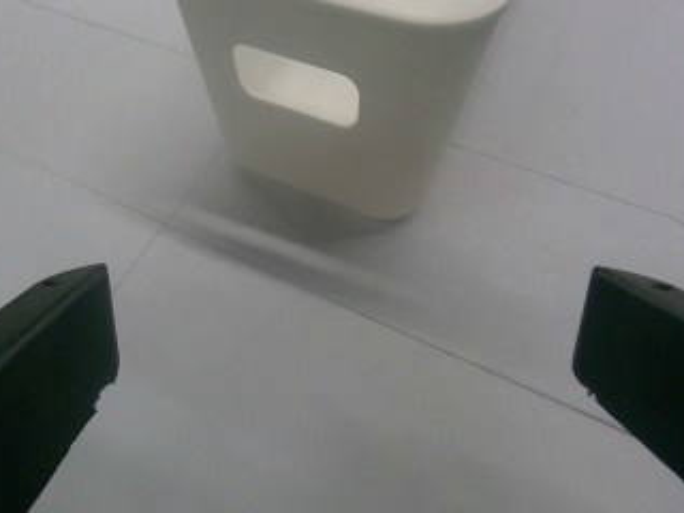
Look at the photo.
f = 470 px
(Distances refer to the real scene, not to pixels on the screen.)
(1) What distance is there between point <229, 400> and point <640, 308>?
Solution: about 12.4 cm
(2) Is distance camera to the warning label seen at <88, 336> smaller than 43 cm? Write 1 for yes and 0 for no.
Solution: The camera can't see the warning label from here.
